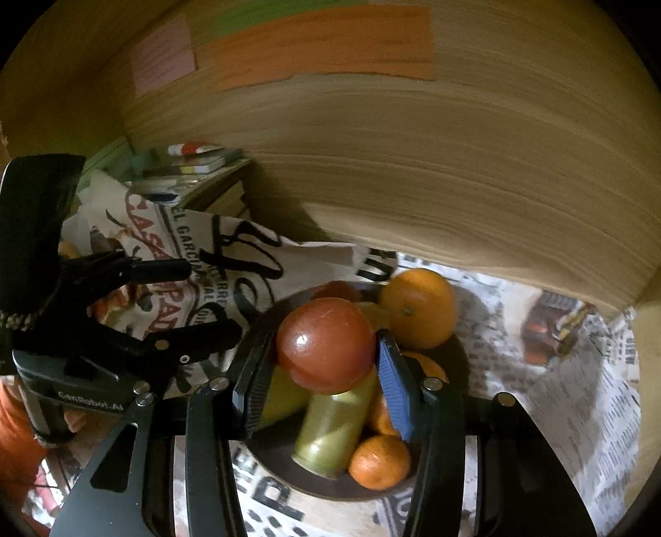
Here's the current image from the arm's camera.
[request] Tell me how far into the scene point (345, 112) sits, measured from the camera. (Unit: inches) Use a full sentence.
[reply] Point (345, 112) appears at a camera distance of 7.2 inches.
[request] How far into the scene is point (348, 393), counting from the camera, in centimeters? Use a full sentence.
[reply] The distance from the camera to point (348, 393) is 13.1 centimeters.
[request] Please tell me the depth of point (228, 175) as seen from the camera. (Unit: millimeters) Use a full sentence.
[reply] Looking through the camera, point (228, 175) is about 240 millimeters away.
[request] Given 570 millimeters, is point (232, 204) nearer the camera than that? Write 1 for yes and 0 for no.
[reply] 1
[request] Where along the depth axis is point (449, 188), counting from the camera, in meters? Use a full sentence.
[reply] The depth of point (449, 188) is 0.193 meters.
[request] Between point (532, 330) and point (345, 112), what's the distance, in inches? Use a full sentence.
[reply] The 3D distance between point (532, 330) and point (345, 112) comes to 11.4 inches.
